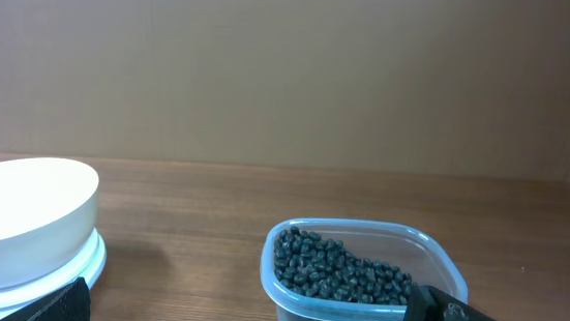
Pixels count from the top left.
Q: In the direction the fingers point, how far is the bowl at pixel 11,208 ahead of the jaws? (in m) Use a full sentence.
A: In the pointing direction, the distance still to close between the jaws and the bowl at pixel 11,208 is 0.250 m.
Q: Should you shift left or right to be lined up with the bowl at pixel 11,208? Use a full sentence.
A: Relative to my fingers, the bowl at pixel 11,208 is on my left.
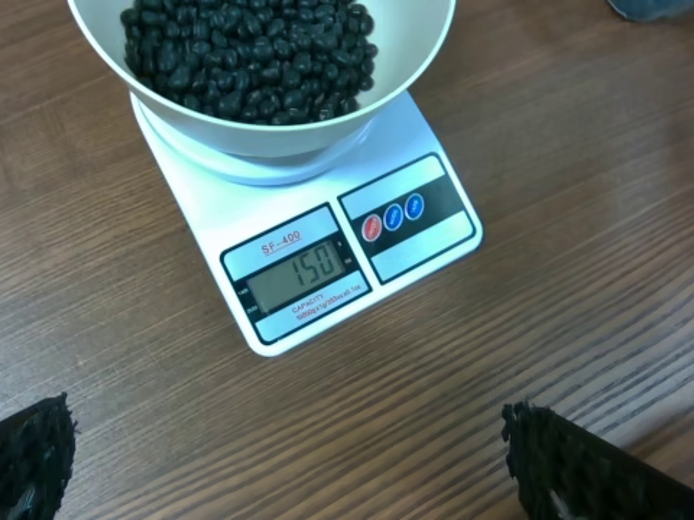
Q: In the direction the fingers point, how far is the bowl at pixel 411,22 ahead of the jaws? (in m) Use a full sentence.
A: In the pointing direction, the distance still to close between the jaws and the bowl at pixel 411,22 is 0.192 m.
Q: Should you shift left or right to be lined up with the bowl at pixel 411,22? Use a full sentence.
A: Relative to my fingers, the bowl at pixel 411,22 is on my right.
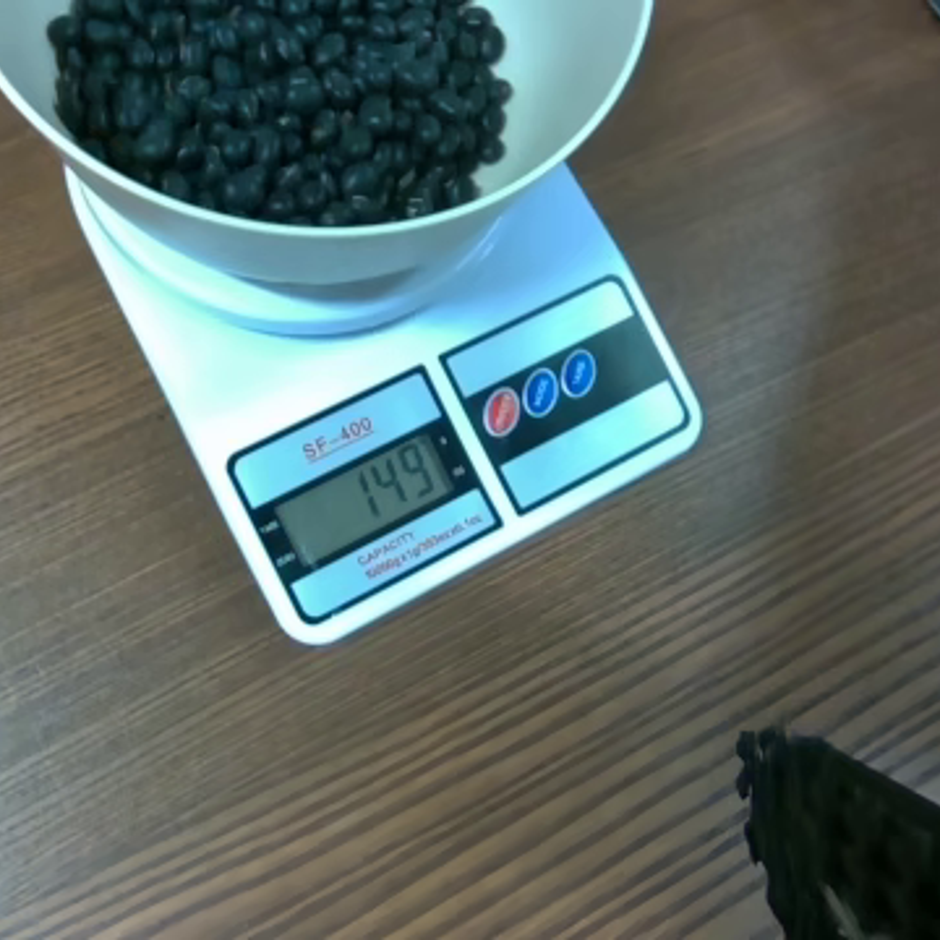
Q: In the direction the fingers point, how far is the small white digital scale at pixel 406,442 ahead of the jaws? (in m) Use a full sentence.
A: In the pointing direction, the distance still to close between the jaws and the small white digital scale at pixel 406,442 is 0.164 m.
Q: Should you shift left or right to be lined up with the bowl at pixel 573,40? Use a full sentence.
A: Relative to my fingers, the bowl at pixel 573,40 is on my right.
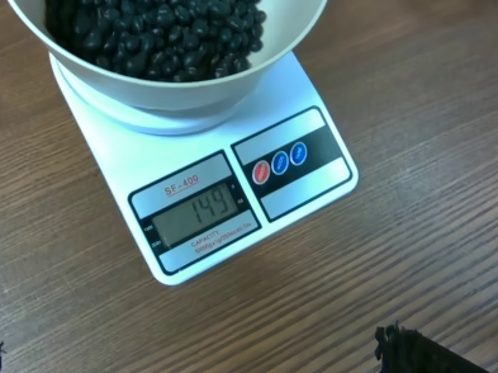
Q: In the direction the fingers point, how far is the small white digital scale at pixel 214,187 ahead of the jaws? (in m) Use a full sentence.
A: In the pointing direction, the distance still to close between the jaws and the small white digital scale at pixel 214,187 is 0.164 m.
